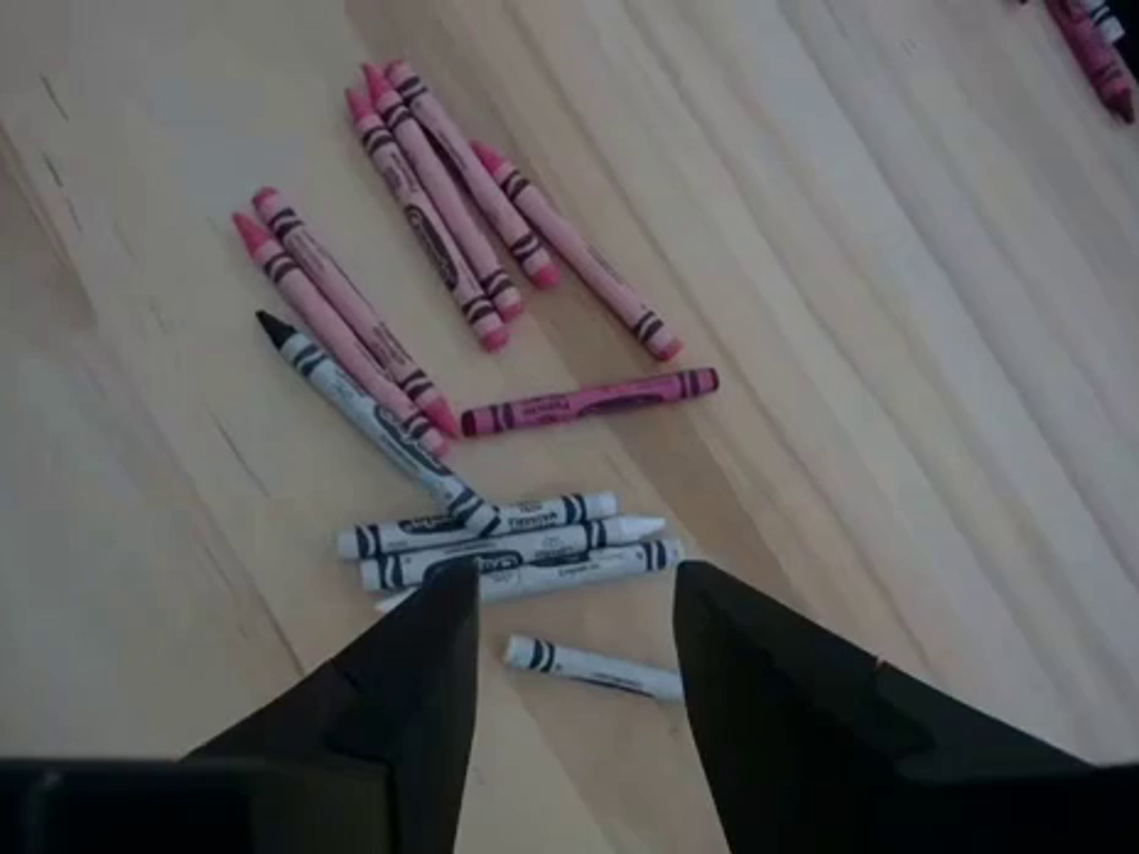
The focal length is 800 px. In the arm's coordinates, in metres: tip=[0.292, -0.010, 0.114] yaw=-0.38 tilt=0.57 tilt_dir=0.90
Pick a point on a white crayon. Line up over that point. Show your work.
White crayon: pixel (514, 550)
Spot straight below the gripper: (467, 586)
Error right in the picture ≈ 0.012 m
Error up in the picture ≈ 0.009 m
Picture right, in the arm's axes = (cos(yaw), sin(yaw)) = (cos(-0.38), sin(-0.38)) = (0.929, -0.371)
Picture up, in the arm's axes = (-sin(yaw), cos(yaw)) = (0.371, 0.929)
Move = error right * picture right + error up * picture up = 0.012 * (0.929, -0.371) + 0.009 * (0.371, 0.929) = (0.014, 0.004) m
Goal = tip + move = (0.292, -0.010) + (0.014, 0.004) = (0.306, -0.006) m
Length of the move = sqrt(0.014^2 + 0.004^2) = 0.015 m
Lined up before the move (within 0.02 m)? 0.015 < 0.02, so yes
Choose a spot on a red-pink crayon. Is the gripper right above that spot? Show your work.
Red-pink crayon: pixel (651, 332)
Spot straight below the gripper: (467, 586)
Error right in the picture ≈ 0.056 m
Error up in the picture ≈ 0.077 m
Picture right, in the arm's axes = (cos(yaw), sin(yaw)) = (cos(-0.38), sin(-0.38)) = (0.929, -0.371)
Picture up, in the arm's axes = (-sin(yaw), cos(yaw)) = (0.371, 0.929)
Move = error right * picture right + error up * picture up = 0.056 * (0.929, -0.371) + 0.077 * (0.371, 0.929) = (0.081, 0.051) m
Goal = tip + move = (0.292, -0.010) + (0.081, 0.051) = (0.373, 0.041) m
Length of the move = sqrt(0.081^2 + 0.051^2) = 0.096 m
Lined up (within 0.02 m)? 0.096 >= 0.02, so no
